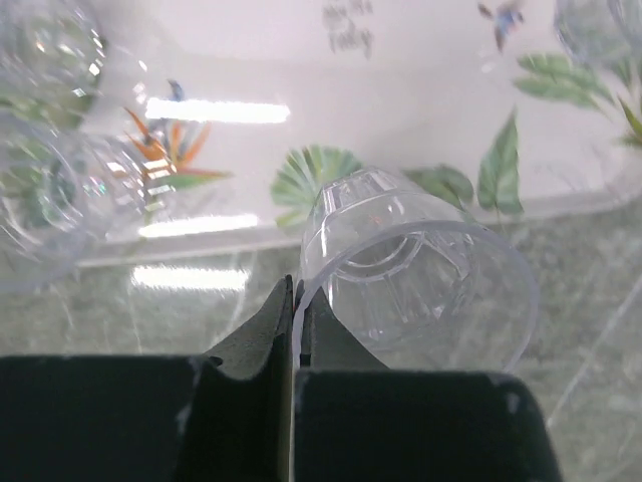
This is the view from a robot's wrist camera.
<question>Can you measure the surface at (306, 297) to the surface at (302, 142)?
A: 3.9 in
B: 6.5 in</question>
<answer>B</answer>
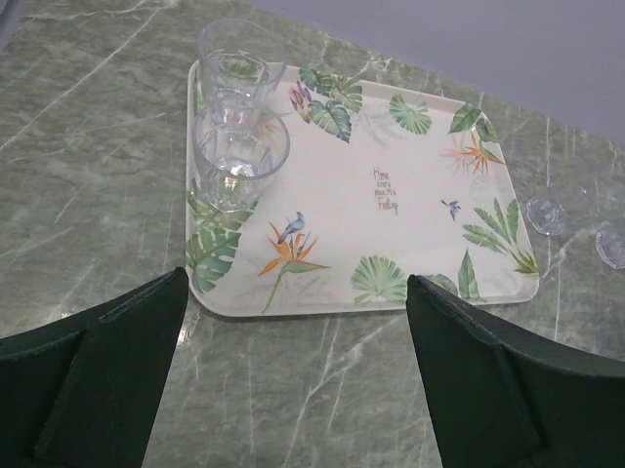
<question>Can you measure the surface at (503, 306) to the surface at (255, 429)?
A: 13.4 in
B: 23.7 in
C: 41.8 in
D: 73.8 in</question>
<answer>A</answer>
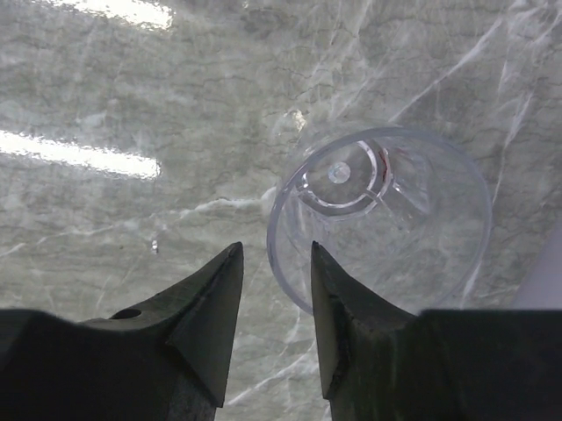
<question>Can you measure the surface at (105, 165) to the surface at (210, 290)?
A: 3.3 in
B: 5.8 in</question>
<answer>B</answer>
